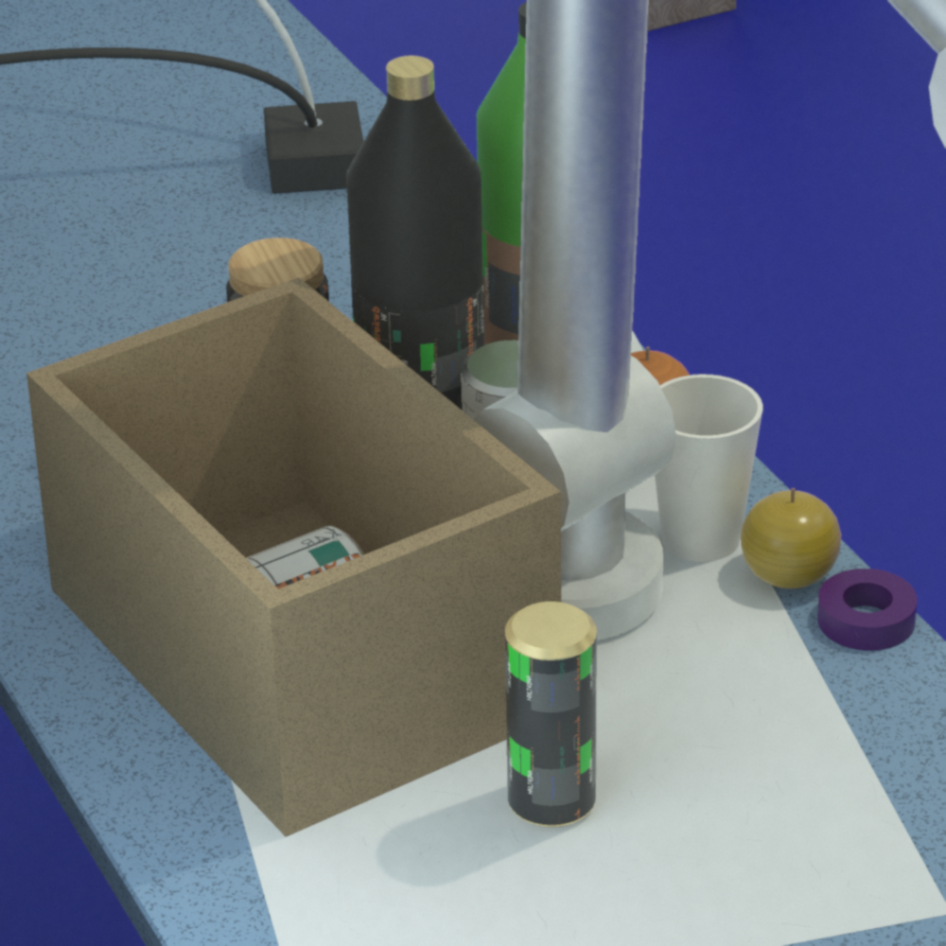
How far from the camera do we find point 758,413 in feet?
6.786

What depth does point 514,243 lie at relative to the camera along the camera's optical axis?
215.4 centimetres

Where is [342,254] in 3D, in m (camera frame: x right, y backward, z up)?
(-0.100, -2.453, 0.168)

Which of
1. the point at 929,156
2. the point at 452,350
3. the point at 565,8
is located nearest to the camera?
the point at 565,8

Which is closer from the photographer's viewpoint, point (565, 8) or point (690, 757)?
point (565, 8)

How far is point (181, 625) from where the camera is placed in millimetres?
1926

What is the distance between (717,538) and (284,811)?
383 mm

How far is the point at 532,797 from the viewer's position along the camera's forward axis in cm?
188.5

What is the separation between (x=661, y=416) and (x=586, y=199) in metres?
0.191

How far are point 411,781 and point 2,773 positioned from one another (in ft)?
3.701

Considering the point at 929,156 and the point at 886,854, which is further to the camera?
the point at 929,156

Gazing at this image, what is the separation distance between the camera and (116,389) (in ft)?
6.684

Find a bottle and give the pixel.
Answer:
[417,233]

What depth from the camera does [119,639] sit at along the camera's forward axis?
6.646 feet

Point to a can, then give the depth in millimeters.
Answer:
(551, 713), 1845 millimeters

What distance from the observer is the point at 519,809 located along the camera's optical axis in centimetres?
189.8

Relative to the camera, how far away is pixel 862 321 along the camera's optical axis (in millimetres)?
3612

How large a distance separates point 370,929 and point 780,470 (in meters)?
1.610

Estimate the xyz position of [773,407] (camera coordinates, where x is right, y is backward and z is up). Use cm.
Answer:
(32.6, -347.1, 7.1)
